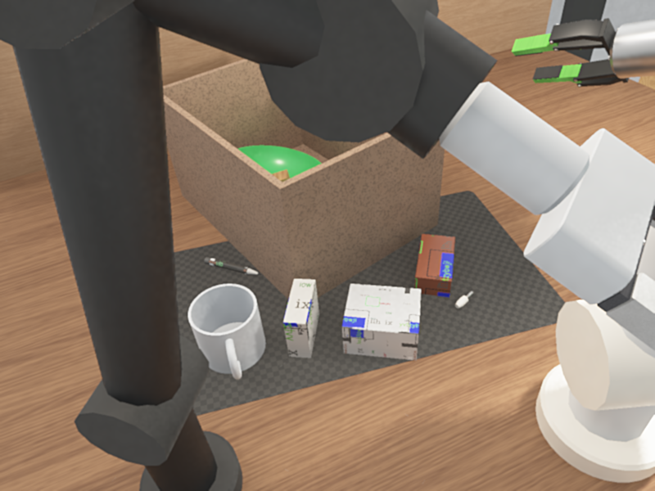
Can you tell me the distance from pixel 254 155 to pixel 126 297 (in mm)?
746

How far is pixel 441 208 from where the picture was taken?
3.087 ft

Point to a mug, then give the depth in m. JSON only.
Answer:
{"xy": [225, 317], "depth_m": 0.750}

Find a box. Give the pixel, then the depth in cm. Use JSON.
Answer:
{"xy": [301, 318], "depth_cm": 66.8}

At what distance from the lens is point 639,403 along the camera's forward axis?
1.597ft

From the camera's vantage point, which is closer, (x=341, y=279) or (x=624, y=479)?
(x=624, y=479)

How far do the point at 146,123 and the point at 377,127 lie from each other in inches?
4.53

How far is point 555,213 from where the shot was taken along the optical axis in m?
0.257

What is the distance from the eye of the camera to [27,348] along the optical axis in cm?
75.7

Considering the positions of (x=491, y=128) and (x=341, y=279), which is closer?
(x=491, y=128)

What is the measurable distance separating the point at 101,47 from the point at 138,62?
0.018 meters

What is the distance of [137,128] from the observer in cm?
24.9

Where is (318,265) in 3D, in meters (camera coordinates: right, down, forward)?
(-0.013, 0.029, 0.756)

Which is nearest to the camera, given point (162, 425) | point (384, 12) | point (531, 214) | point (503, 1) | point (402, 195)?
point (384, 12)

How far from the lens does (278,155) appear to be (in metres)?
1.052

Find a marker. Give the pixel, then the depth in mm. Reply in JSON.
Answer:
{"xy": [230, 266], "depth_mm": 846}

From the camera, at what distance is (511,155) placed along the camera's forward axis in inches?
10.20

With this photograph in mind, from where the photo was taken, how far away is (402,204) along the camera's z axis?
81.1cm

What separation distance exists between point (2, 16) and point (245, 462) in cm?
53.4

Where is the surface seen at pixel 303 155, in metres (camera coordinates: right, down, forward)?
(-0.049, -0.180, 1.041)
